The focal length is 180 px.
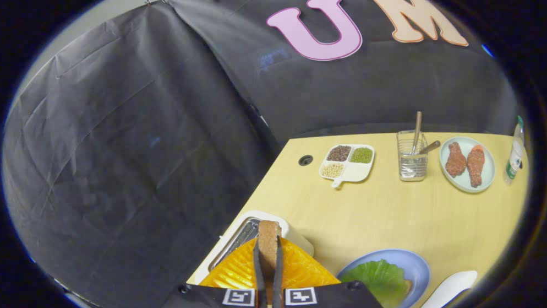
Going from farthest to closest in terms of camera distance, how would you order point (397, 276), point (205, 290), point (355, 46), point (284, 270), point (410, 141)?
point (355, 46), point (410, 141), point (397, 276), point (284, 270), point (205, 290)

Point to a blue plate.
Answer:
[417, 270]

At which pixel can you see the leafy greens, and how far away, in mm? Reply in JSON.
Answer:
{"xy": [378, 279], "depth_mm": 198}

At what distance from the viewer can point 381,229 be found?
30.8cm

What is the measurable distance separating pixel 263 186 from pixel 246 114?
0.424m

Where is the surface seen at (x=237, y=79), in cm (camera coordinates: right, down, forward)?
(-16.2, -39.9, 75.6)

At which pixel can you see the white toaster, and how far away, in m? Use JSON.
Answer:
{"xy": [293, 233], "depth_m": 0.273}

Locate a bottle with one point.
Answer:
(515, 155)

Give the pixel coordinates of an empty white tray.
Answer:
(446, 292)

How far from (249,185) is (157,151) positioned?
0.480 meters

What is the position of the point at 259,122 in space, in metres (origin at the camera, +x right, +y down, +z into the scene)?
(-0.068, -0.179, 0.879)

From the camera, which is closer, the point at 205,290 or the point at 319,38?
the point at 205,290

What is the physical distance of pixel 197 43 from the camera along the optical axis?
64.8 cm

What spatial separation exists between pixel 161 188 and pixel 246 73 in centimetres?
66.5

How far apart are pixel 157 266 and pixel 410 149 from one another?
3.575 ft

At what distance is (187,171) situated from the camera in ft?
2.311

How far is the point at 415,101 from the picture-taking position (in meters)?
0.445

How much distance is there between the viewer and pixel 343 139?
0.634 metres

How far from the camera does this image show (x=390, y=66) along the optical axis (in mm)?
413

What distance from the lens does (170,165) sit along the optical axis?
65.8cm

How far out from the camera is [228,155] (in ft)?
2.691

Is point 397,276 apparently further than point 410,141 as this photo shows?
No

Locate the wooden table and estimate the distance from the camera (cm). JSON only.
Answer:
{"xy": [387, 212], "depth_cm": 33.2}
